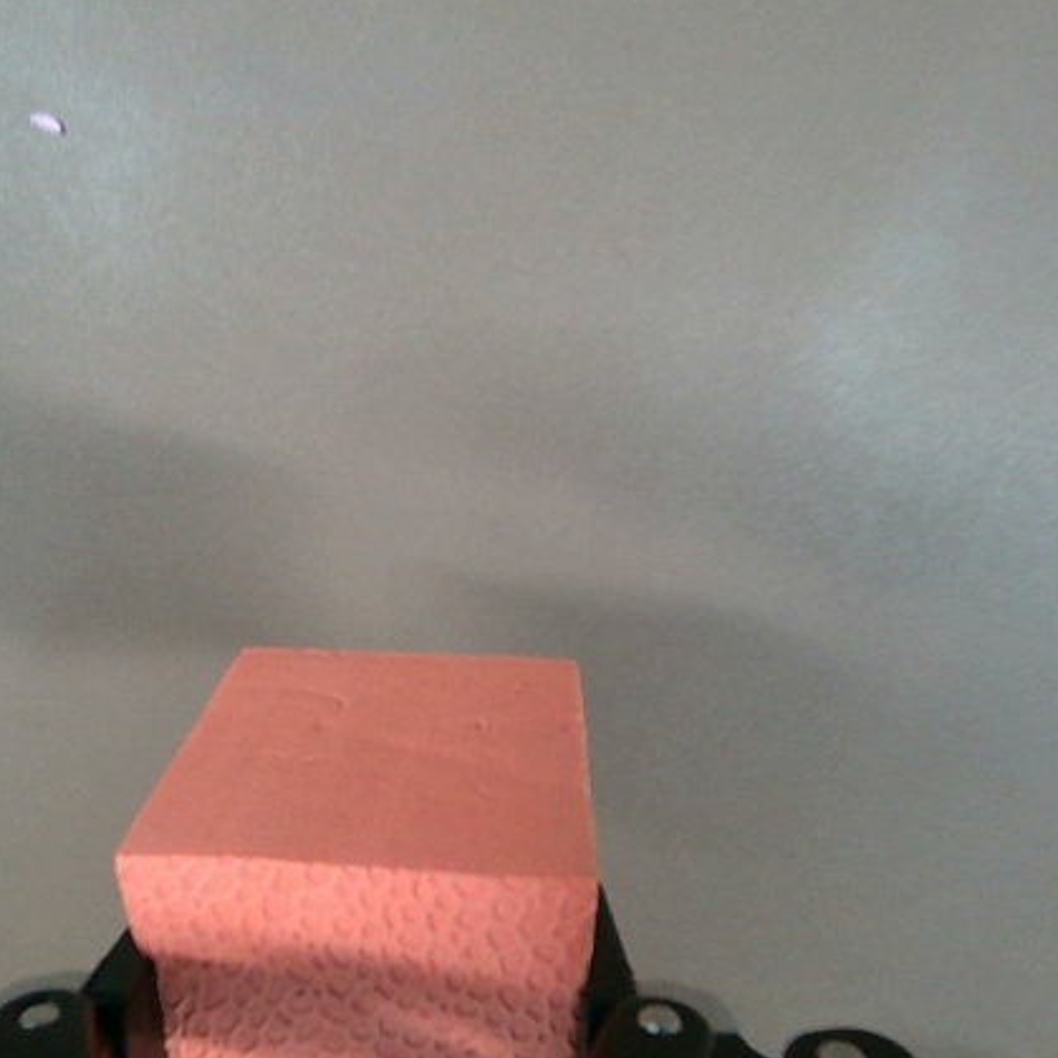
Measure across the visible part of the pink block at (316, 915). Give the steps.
True size ≈ 6.1 cm
Edge pixels: (127, 915), (594, 915)
Apparent size = 594 - 127 = 467 px
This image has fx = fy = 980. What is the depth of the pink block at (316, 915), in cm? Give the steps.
Depth = focal length × true size / apparent size = 980 × 6.1 / 467 = 12.8 cm
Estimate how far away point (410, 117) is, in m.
0.26
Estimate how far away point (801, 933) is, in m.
0.35
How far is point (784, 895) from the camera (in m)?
0.34
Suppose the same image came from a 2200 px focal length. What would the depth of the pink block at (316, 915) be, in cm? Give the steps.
Depth = focal length × true size / apparent size = 2200 × 6.1 / 467 = 28.7 cm
